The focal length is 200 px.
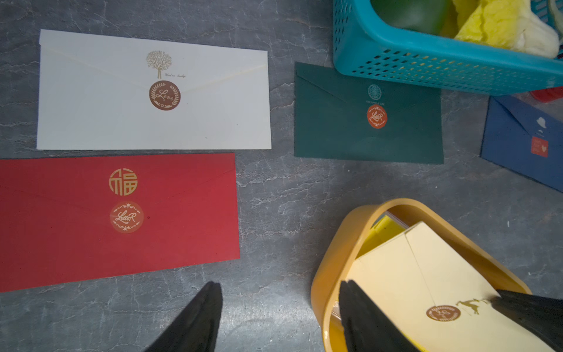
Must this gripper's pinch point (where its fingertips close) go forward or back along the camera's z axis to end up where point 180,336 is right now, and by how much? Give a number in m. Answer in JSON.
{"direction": "back", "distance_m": 0.034}

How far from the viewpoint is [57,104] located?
0.19 metres

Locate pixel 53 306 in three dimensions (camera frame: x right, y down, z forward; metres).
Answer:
(-0.210, 0.112, 0.182)

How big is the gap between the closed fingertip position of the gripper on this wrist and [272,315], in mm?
159

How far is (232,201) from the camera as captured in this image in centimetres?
21.9

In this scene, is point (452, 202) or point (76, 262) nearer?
point (76, 262)

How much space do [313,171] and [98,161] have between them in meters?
0.22

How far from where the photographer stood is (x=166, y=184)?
205 mm

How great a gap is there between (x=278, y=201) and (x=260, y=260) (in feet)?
0.22

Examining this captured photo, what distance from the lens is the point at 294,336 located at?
0.23 m

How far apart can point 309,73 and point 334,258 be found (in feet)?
0.67

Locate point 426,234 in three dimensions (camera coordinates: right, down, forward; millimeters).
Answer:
(139, 51, 186)

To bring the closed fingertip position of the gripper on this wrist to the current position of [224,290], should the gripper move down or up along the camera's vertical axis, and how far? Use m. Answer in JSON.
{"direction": "down", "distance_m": 0.064}

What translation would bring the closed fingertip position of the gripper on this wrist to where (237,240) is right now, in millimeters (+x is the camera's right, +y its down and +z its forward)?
(-46, 15, 122)

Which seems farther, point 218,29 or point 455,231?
point 218,29

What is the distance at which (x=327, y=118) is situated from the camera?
0.809 ft

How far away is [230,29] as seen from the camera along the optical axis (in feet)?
0.75

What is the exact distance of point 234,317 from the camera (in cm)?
21.4

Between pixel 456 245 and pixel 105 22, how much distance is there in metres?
0.43

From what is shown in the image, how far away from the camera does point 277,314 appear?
223 millimetres

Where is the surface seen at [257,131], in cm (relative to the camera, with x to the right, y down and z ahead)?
(-2.5, -5.0, 22.7)

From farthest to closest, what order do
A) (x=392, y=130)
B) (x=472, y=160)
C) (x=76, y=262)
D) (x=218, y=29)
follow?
(x=472, y=160), (x=392, y=130), (x=218, y=29), (x=76, y=262)

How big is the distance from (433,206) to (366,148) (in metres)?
0.13

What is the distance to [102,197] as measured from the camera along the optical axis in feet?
0.63

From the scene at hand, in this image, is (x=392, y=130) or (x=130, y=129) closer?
(x=130, y=129)

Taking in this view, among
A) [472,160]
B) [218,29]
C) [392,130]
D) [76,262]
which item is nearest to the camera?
[76,262]

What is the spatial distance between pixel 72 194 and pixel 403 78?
383 mm
